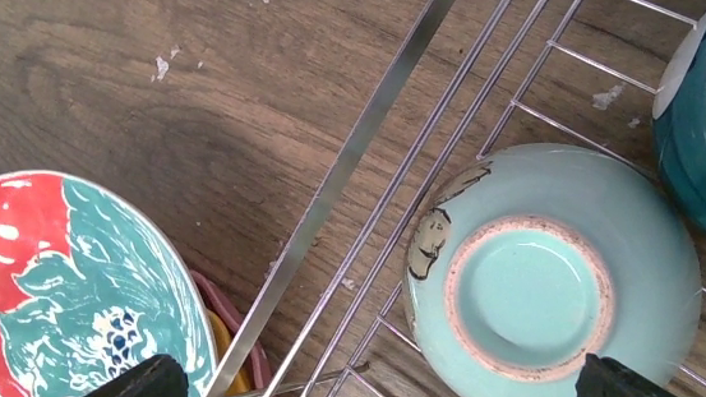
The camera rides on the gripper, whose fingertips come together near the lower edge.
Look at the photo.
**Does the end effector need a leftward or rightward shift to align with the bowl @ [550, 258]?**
The bowl @ [550, 258]? right.

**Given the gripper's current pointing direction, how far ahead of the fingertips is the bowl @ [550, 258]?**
6.3 centimetres or so.

